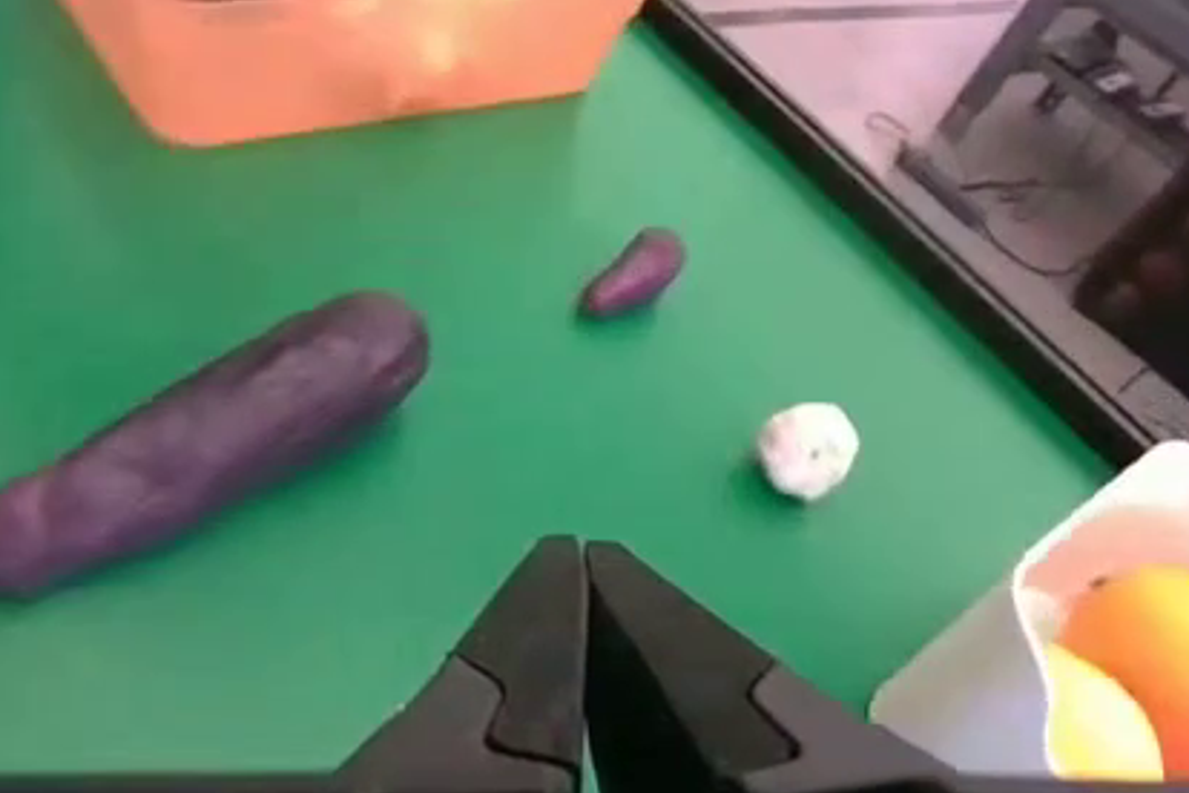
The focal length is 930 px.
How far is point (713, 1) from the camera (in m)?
2.569
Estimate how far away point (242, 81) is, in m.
0.360
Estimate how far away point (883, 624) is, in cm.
32.3
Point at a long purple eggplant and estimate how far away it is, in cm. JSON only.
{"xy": [168, 443], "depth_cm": 24.5}
